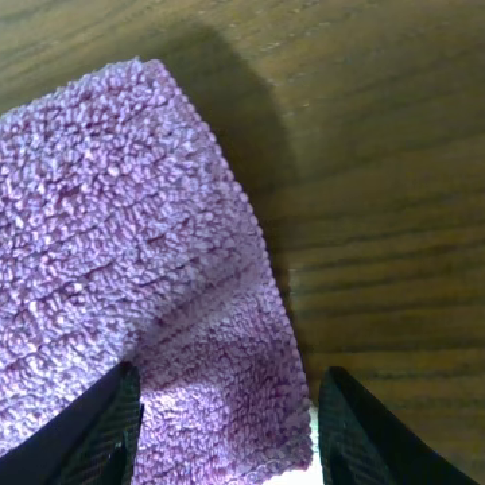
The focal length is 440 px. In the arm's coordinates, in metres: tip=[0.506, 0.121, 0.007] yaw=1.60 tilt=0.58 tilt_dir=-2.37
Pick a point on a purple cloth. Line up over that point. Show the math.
Purple cloth: at (46, 255)
Going straight down, the gripper lands at: (237, 393)
Offset right in the image ≈ -0.037 m
Offset up in the image ≈ 0.032 m
Image right, in the arm's axes = (cos(yaw), sin(yaw)) = (cos(1.60), sin(1.60)) = (-0.029, 1.000)
Image up, in the arm's axes = (-sin(yaw), cos(yaw)) = (-1.000, -0.029)
Move = offset right × image right + offset up × image up = -0.037 × (-0.029, 1.000) + 0.032 × (-1.000, -0.029) = (-0.031, -0.038) m
Target = tip + move = (0.506, 0.121) + (-0.031, -0.038) = (0.475, 0.083) m
Length of the move = √((-0.031)² + (-0.038)²) = 0.049 m
Already lined up (within 0.02 m)? 0.049 ≥ 0.02, so no
